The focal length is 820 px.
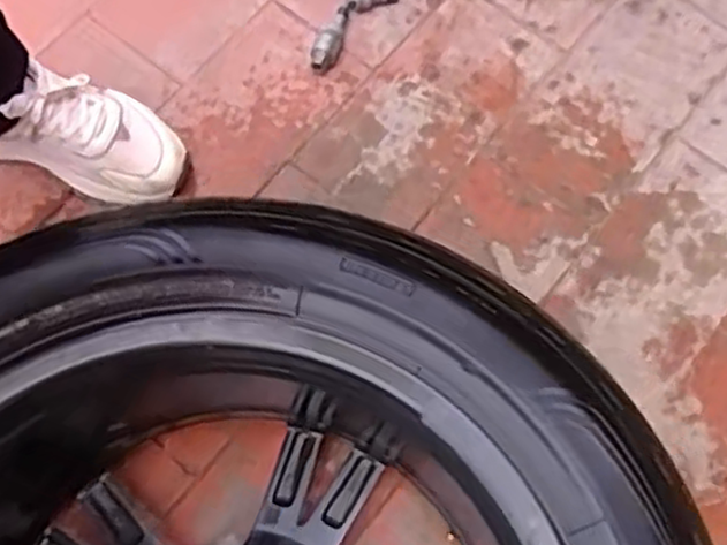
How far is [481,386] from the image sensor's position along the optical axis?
572 mm

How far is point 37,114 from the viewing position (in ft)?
2.665

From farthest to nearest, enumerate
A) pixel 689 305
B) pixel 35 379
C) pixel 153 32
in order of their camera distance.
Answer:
1. pixel 153 32
2. pixel 689 305
3. pixel 35 379

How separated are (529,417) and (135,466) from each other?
1.391 feet

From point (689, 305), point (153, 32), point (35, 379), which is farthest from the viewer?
point (153, 32)

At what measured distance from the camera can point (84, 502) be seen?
76.7 centimetres

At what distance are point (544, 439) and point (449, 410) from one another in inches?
2.66

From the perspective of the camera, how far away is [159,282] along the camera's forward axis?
59.2cm

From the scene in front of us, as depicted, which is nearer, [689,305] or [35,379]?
[35,379]

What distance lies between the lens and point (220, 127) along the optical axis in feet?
3.031

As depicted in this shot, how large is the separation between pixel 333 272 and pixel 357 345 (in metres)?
0.056

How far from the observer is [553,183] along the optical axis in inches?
35.32

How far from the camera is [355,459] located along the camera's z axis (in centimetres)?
75.4

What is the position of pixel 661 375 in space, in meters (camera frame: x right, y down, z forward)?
(0.304, 0.105, 0.821)

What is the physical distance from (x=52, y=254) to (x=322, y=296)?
19.7 cm

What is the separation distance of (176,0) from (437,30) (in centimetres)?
30.7

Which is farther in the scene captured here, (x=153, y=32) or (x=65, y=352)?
(x=153, y=32)

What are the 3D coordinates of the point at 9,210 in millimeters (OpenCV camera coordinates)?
(-376, -65, 902)

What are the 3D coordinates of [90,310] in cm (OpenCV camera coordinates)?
(-19.1, 2.8, 59.0)

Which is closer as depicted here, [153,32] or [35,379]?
[35,379]

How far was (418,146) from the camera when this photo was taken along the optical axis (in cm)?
90.9

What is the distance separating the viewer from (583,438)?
549 mm

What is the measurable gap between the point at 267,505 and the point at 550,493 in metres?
0.299
